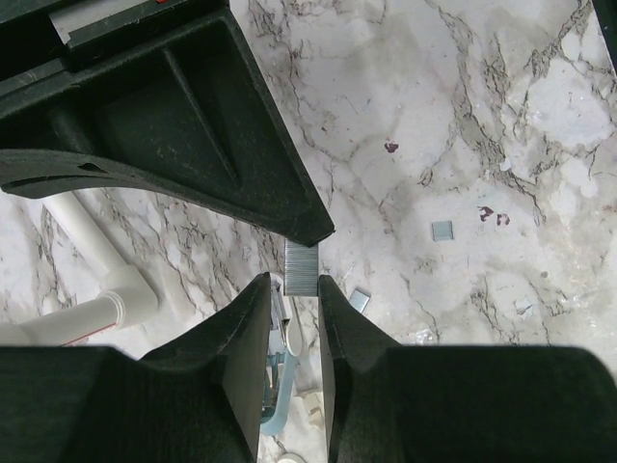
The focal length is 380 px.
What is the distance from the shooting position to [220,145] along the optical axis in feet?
0.422

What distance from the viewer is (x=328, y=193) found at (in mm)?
288

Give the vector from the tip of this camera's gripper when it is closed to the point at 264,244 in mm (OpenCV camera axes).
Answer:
(-31, -12, 158)

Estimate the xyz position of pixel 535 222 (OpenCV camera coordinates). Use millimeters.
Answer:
(147, -9, 246)

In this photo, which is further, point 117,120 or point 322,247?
point 322,247

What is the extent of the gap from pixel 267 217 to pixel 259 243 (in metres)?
0.178

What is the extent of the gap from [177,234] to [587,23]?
33.2cm

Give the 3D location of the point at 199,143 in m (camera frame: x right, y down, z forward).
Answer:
(-0.039, -0.032, 0.129)

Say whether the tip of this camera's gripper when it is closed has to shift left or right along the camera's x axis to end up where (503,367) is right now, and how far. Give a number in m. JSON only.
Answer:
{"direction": "right", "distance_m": 0.024}

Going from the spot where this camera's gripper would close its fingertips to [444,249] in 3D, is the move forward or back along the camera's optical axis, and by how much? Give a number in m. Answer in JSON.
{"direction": "forward", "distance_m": 0.115}

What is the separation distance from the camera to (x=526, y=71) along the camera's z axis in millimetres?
242

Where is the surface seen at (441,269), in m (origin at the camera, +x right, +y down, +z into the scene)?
(0.091, 0.024, 0.266)

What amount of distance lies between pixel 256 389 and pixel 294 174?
7.2 centimetres

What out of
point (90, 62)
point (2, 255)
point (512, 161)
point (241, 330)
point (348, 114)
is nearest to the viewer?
point (241, 330)

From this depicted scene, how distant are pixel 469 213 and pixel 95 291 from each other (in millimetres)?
344

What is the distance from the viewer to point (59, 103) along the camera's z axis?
0.375 feet

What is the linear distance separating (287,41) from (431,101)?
0.394ft

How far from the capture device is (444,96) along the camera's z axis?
259mm

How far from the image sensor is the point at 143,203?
342 mm

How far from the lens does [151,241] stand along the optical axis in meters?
0.342

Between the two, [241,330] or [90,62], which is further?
[90,62]

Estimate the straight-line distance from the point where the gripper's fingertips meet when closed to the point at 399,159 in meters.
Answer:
0.158

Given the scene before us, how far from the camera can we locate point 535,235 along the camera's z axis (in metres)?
0.246

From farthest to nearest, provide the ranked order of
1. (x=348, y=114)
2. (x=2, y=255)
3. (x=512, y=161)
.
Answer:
(x=2, y=255) → (x=348, y=114) → (x=512, y=161)

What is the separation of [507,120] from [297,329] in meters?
0.212

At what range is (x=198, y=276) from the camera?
12.94 inches

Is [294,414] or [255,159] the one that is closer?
[255,159]
